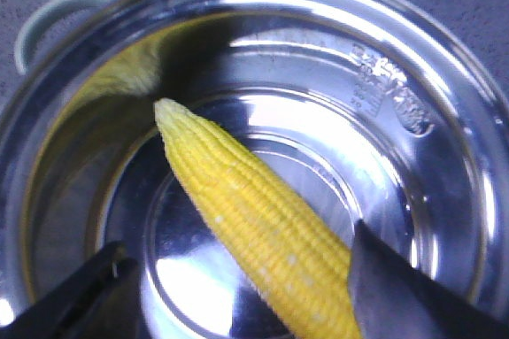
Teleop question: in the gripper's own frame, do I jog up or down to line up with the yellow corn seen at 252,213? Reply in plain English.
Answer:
Move the gripper down.
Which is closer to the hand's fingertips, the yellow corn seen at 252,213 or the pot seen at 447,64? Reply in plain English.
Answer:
The yellow corn is nearest.
